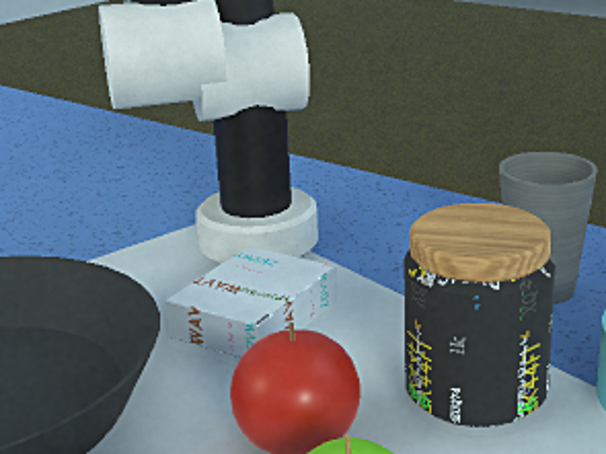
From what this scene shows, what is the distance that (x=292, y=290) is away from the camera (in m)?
0.672

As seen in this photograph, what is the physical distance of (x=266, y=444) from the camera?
1.738ft

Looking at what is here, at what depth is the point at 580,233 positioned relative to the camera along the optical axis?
673 mm

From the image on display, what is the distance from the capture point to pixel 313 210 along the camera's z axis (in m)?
0.786

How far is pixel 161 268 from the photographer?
78.0cm

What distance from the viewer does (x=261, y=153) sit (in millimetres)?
752

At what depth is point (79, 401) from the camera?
609mm

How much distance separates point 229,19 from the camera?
728 mm
